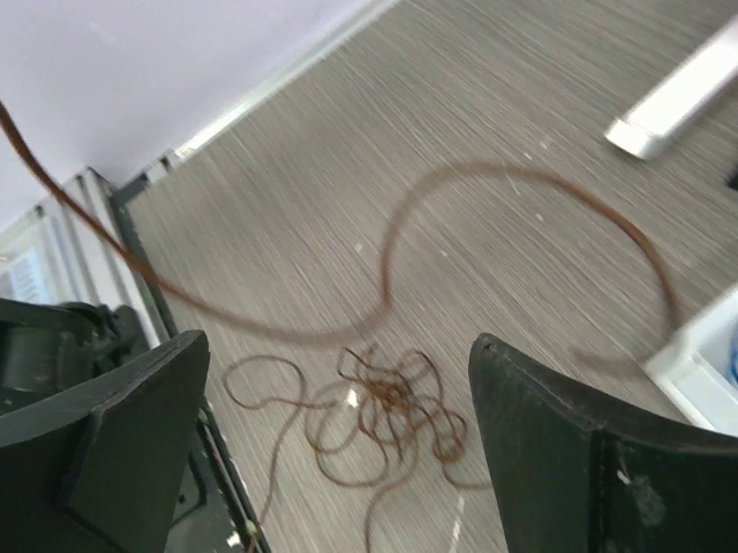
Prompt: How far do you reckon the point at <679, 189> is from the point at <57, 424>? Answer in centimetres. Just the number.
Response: 38.6

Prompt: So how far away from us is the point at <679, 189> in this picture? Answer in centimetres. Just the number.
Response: 34.8

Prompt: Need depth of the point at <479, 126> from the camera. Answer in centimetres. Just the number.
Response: 42.1

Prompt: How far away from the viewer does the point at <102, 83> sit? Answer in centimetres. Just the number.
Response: 50.7

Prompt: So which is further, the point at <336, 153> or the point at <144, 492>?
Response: point at <336, 153>

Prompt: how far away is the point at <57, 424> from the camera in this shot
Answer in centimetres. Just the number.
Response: 7.5

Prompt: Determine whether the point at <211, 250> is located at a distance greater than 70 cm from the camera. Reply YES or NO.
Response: NO

